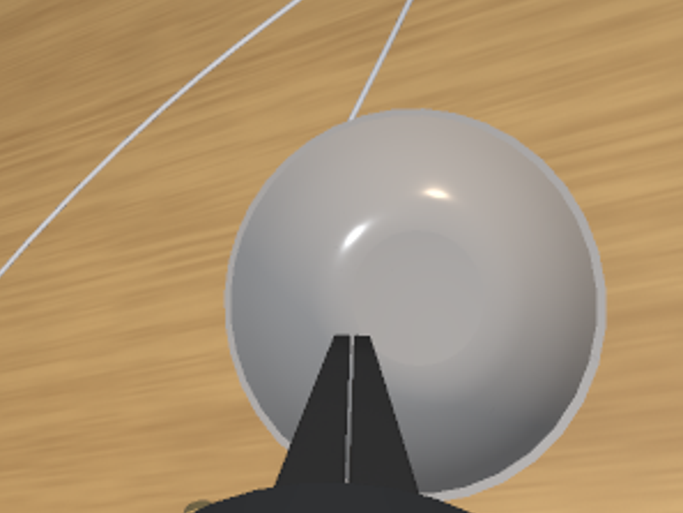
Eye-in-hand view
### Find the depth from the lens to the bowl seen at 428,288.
253mm

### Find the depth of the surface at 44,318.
329mm

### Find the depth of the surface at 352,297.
264mm

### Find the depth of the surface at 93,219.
326mm

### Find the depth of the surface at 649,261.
229mm

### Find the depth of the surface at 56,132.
345mm

